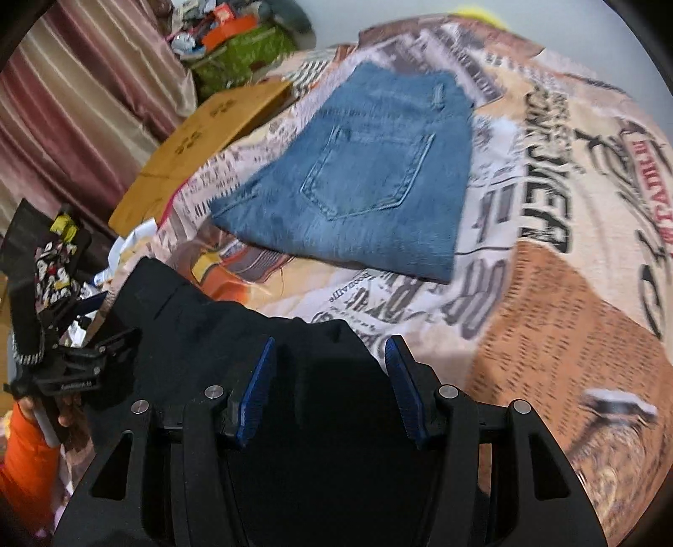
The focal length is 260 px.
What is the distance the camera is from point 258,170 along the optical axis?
279 mm

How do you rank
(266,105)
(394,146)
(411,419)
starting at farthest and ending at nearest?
(266,105), (394,146), (411,419)

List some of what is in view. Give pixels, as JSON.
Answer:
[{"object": "pink striped curtain", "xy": [84, 97]}]

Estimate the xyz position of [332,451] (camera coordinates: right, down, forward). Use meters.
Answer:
(0.002, 0.079, 0.101)

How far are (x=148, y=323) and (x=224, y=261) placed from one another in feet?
0.341

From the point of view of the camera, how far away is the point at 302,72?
59.0cm

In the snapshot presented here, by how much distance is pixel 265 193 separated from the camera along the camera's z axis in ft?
0.823

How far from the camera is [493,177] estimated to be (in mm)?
183

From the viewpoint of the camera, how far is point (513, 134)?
0.195m

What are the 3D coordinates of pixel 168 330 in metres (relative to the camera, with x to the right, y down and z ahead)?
(-0.135, 0.043, 0.185)

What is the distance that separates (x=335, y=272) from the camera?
211mm

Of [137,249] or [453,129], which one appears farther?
[137,249]

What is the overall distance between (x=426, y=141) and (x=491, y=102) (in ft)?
0.539

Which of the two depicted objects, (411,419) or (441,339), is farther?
(441,339)

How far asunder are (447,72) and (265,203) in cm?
29.6

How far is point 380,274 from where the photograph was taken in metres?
0.188

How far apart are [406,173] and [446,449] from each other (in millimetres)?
213

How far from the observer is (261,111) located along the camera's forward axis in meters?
0.465
